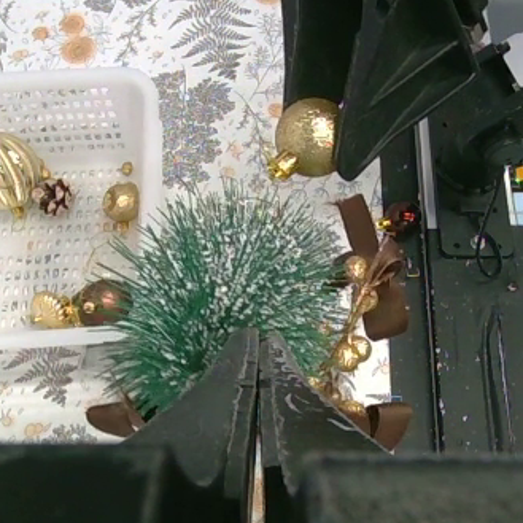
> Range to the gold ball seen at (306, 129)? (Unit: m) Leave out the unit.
0.288
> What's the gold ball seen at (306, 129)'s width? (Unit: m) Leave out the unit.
0.028
